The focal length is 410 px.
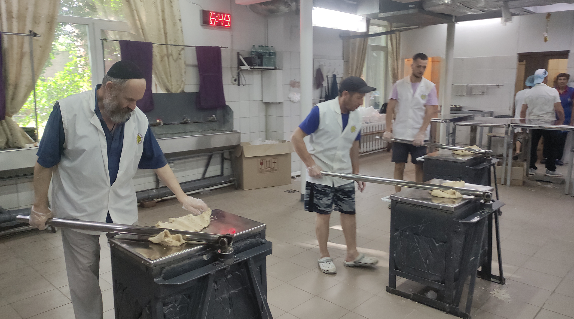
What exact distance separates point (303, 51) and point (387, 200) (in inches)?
96.0

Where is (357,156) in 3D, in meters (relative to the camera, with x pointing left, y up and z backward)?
(-0.55, 0.02, -3.18)

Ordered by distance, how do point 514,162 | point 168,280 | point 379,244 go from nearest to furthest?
point 168,280
point 379,244
point 514,162

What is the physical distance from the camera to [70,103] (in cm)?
184

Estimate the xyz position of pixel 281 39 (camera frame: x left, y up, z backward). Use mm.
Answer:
(72, 1725, -5865)

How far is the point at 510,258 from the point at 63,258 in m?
3.68

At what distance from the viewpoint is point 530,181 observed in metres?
5.92

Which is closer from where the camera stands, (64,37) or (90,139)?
(90,139)

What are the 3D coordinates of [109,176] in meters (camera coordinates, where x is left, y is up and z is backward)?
(0.84, -0.08, -1.94)

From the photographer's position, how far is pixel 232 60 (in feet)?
18.7

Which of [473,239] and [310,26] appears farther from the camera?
[310,26]

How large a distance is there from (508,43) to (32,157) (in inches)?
308

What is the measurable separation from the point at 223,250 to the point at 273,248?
2.02 m

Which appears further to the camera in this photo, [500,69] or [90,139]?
[500,69]

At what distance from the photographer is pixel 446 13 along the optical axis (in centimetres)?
550

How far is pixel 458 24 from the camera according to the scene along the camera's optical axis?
27.1ft

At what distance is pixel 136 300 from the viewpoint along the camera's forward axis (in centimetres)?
167

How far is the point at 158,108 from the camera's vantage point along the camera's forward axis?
503 cm

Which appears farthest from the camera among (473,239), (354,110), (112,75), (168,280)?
(354,110)

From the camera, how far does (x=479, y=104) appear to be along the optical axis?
8144mm

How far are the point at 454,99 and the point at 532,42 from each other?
67.7 inches

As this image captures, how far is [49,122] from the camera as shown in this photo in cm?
180

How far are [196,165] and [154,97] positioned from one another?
1.07 m
